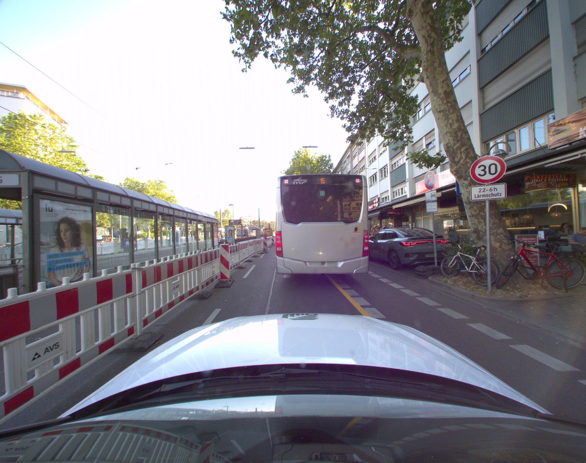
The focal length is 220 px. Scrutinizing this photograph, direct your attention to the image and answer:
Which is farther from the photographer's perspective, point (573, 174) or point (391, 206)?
point (391, 206)

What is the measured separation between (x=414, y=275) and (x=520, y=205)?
1448cm

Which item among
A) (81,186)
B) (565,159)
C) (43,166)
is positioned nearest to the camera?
(43,166)

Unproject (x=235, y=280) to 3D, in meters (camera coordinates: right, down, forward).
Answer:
(-1.94, 1.55, 6.88)

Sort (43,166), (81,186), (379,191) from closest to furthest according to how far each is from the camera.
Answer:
(43,166), (81,186), (379,191)

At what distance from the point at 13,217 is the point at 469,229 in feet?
63.4

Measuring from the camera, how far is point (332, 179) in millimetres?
5869

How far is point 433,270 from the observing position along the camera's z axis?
22.4 feet

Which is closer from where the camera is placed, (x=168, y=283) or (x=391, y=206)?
(x=168, y=283)

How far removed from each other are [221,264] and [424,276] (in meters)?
6.27

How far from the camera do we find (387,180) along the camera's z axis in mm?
23811

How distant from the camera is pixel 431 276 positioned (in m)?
6.54

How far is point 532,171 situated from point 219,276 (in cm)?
1198

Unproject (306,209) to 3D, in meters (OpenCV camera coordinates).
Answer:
(0.25, -0.55, 5.83)

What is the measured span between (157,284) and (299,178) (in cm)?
394

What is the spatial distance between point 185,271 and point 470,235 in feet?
23.2

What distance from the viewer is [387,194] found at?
2417cm

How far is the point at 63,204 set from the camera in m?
4.58

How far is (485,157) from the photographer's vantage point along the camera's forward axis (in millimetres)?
4797

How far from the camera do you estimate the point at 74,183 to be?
4.80m

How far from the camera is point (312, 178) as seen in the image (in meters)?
5.81

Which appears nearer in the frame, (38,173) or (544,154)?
(38,173)

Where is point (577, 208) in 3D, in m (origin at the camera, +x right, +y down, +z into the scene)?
(10.08, -0.76, 7.88)
